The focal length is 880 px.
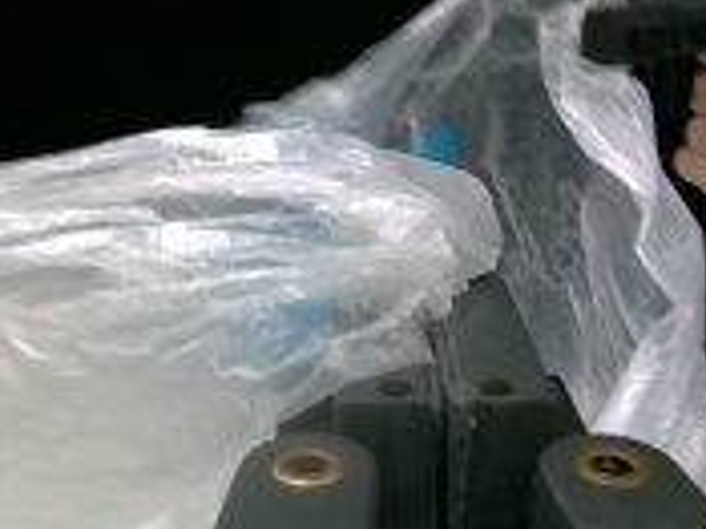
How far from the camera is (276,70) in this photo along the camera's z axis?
145.6cm

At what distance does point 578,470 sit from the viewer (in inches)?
2.83

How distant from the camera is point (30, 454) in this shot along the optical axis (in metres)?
0.137

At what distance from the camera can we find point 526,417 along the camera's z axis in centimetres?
8.1

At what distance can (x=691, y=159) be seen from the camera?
411mm

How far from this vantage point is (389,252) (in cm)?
11.8

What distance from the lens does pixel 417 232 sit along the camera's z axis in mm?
121

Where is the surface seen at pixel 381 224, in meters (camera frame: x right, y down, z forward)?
(0.004, -0.006, 0.122)

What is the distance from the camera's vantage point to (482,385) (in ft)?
0.276

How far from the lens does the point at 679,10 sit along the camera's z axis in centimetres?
34.8
